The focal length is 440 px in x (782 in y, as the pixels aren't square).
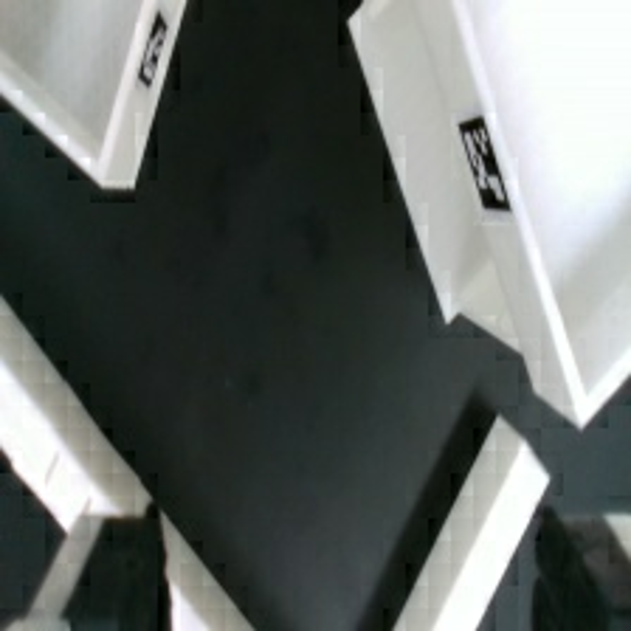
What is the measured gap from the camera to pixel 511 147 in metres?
0.16

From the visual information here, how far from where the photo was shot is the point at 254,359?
0.844ft

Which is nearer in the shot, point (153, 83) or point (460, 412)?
point (153, 83)

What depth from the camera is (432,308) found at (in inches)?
10.41

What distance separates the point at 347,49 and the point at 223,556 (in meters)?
0.18

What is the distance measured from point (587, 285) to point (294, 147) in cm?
14.9

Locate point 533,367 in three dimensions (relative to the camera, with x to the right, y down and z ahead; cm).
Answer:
(7.9, 1.2, 16.5)

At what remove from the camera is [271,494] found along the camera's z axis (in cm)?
26.4

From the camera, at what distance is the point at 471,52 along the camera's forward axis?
0.439 ft

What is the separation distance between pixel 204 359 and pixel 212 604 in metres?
0.08

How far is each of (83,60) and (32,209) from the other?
0.05m

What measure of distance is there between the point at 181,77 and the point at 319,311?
0.343ft

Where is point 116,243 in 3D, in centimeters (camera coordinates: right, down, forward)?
(-11.2, -2.1, 24.5)

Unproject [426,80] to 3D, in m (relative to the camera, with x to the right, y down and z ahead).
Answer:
(0.060, -0.073, 0.252)

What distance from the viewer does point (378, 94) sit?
0.25 m

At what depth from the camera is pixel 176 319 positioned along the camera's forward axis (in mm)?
252

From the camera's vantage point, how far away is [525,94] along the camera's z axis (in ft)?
0.53

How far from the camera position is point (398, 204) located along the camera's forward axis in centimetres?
25.8

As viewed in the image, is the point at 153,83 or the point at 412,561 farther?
the point at 412,561

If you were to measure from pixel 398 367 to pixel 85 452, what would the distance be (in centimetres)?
17.4
